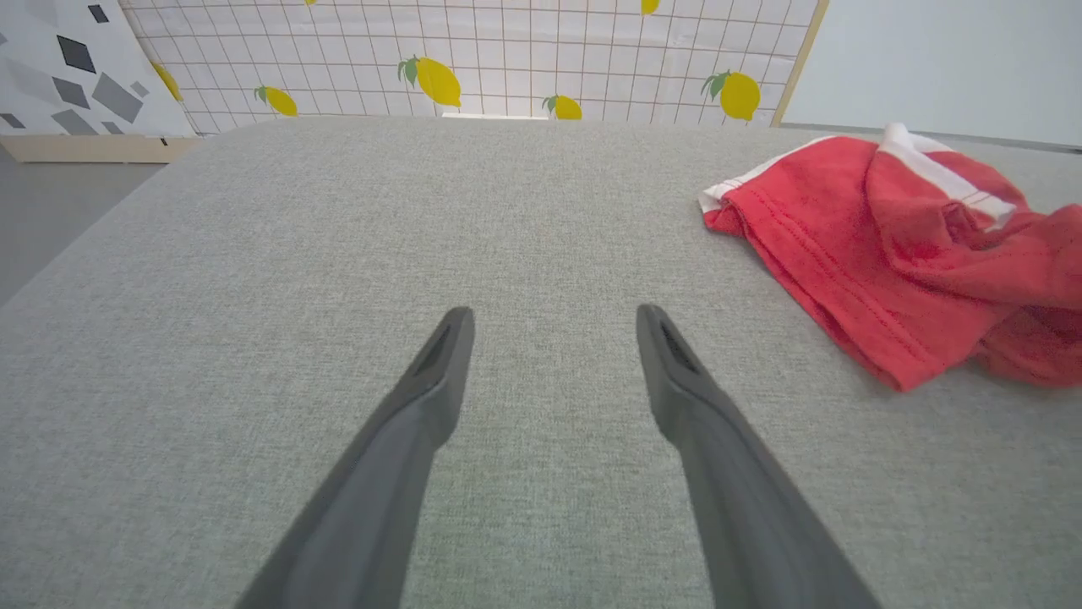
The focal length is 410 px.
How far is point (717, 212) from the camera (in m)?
0.23
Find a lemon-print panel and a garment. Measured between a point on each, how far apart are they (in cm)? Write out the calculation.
Lemon-print panel: pixel (507, 52), depth ≈ 76.8 cm
Garment: pixel (845, 245), depth ≈ 18.3 cm
Offset across the image ≈ 46.7 cm
Depth offset = 76.8 − 18.3 = 58.5 cm
Distance = √(offset across the image² + depth offset²) = √(46.7² + 58.5²) = 74.9 cm
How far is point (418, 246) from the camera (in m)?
0.22
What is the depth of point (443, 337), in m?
0.09
